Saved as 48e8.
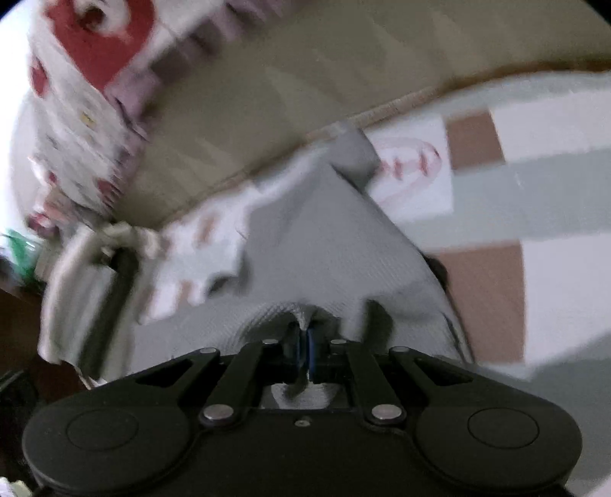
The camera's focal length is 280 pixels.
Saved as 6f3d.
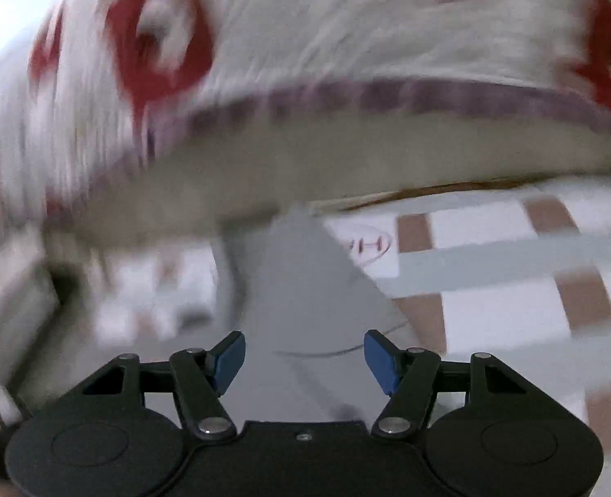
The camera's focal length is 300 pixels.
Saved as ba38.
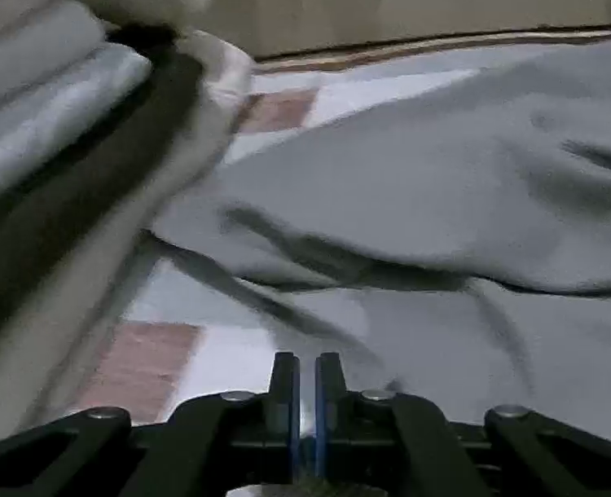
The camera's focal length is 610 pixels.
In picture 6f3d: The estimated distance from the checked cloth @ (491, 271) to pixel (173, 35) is 47.7 cm.
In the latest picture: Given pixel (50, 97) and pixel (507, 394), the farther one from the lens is pixel (50, 97).
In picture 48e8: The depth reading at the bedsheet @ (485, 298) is 13.5 cm.
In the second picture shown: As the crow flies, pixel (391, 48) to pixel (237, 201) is 33.3 cm.
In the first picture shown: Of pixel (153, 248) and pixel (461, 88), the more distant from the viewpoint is pixel (153, 248).
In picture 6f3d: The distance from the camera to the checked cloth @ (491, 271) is 29.0 cm.
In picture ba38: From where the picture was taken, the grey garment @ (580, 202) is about 28.4 cm away.
